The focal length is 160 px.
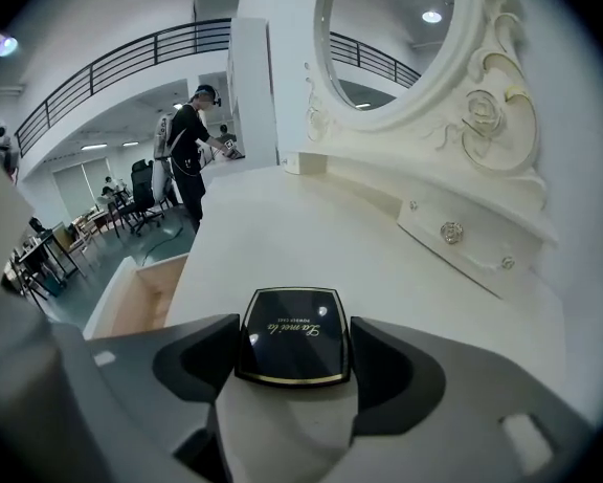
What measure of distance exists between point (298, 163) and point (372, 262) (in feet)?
1.423

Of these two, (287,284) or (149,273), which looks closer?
(287,284)

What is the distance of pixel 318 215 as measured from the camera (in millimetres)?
282

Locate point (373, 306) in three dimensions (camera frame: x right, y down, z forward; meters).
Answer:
(0.066, 0.059, 0.133)

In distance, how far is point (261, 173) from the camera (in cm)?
62.3

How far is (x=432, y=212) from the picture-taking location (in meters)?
0.163

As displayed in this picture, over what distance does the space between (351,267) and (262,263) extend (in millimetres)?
107

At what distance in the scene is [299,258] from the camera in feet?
0.639

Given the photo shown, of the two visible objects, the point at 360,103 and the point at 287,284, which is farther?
the point at 360,103

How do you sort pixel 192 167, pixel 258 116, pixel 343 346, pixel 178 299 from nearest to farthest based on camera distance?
pixel 343 346 < pixel 178 299 < pixel 258 116 < pixel 192 167

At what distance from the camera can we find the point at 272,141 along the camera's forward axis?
1093mm

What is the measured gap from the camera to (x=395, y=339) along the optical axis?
0.063 meters

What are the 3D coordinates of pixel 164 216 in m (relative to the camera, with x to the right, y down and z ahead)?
(-2.321, -0.436, 2.165)

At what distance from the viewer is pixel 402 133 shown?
0.249m

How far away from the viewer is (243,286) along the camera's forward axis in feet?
0.534

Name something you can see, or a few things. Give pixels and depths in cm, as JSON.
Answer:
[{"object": "black square compact", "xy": [294, 330], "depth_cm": 9.7}]

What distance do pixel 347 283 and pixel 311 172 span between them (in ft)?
1.525

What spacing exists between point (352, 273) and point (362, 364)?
0.100 m
